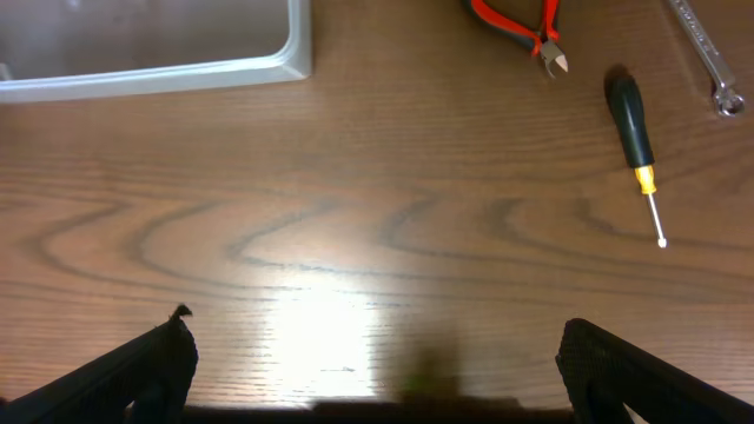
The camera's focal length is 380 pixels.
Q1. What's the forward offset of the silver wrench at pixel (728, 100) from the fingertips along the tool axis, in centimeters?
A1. Estimated 25.1cm.

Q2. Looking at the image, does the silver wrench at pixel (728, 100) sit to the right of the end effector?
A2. Yes.

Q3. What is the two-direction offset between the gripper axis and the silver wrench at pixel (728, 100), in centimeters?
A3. Move the gripper 29.0cm to the right and 2.4cm up.

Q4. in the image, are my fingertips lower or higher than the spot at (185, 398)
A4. In the image, the fingertips appear higher than the spot at (185, 398).

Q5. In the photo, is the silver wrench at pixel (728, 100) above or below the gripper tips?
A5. In the photo, the silver wrench at pixel (728, 100) is above the gripper tips.

